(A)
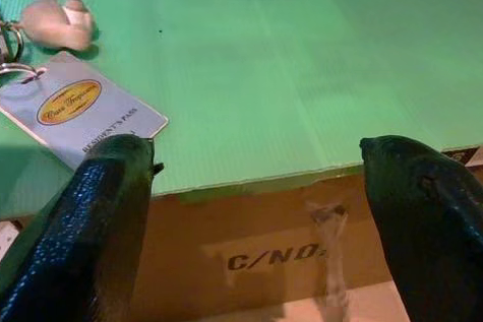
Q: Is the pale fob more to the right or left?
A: left
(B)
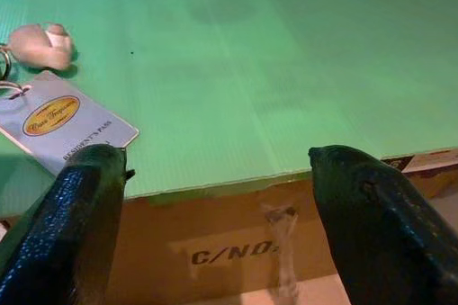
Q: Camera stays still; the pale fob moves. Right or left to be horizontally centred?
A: right
